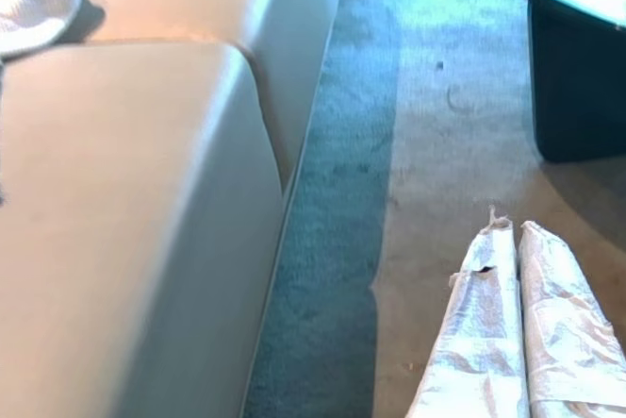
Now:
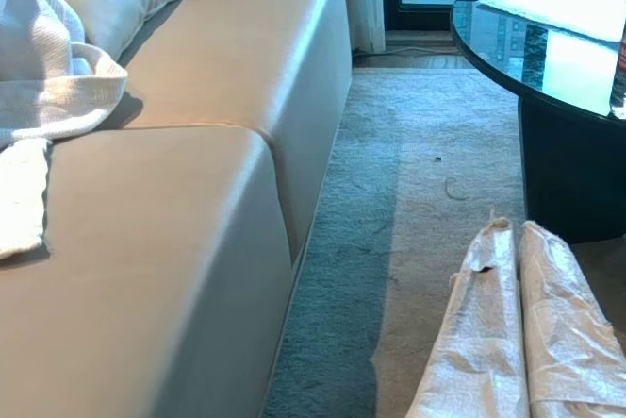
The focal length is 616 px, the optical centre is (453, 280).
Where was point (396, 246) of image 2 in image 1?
[396, 164]
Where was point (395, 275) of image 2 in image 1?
[395, 195]
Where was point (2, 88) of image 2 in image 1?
out of view
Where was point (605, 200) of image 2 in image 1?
[620, 114]
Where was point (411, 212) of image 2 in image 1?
[411, 126]
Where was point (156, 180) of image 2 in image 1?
[121, 108]
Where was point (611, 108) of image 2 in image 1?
out of view
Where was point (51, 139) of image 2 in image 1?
[0, 58]
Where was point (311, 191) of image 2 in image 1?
[301, 108]
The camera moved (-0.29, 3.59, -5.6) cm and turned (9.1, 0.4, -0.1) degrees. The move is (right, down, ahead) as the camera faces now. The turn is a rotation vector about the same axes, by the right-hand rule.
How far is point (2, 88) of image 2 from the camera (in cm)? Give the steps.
Match in image 1: out of view, so can't triangulate
Depth ≈ 69.2 cm
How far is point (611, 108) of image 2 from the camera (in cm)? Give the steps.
Match in image 1: out of view, so can't triangulate
Depth ≈ 78.9 cm
